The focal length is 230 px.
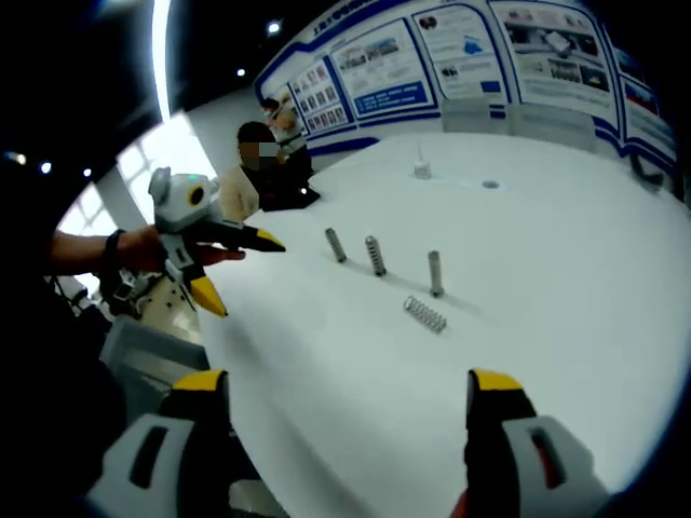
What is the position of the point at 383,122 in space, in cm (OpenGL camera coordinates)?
(40.2, 169.7, -223.9)

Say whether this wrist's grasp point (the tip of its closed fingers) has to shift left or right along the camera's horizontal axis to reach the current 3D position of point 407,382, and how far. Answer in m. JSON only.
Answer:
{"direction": "right", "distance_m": 0.048}

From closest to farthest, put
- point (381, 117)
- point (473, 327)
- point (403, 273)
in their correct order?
1. point (473, 327)
2. point (403, 273)
3. point (381, 117)

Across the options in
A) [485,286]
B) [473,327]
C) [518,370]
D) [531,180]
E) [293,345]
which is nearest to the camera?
[518,370]

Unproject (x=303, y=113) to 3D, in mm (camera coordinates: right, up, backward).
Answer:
(-738, 2491, -3008)

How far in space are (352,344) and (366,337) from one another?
0.67 inches

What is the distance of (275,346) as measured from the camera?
262 millimetres

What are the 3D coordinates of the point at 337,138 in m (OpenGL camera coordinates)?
(-0.178, 1.899, -2.953)

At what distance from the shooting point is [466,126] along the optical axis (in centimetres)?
139.3

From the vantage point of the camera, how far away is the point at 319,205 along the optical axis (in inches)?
22.64

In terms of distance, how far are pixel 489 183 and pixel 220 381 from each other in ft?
1.725

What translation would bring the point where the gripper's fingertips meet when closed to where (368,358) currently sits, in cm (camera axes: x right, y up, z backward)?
(1.5, -3.0, -8.8)

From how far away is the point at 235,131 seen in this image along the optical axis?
3.455 m

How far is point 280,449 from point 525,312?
0.920 feet

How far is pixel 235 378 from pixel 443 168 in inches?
24.65

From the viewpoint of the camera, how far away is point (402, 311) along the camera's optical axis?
0.244m

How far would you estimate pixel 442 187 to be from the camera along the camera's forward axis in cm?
43.7

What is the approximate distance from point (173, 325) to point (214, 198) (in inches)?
63.43

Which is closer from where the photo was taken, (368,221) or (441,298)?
(441,298)

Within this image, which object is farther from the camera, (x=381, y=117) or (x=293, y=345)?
(x=381, y=117)

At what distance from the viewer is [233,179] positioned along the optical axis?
943mm

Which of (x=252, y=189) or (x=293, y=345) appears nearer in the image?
(x=293, y=345)

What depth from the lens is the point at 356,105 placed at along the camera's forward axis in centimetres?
229.0

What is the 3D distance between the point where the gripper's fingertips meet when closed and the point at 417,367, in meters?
0.091

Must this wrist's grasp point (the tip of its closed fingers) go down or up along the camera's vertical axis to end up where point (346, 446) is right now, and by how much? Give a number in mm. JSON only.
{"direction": "down", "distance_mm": 91}

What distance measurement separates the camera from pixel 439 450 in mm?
122

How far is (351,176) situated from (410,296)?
21.60 inches
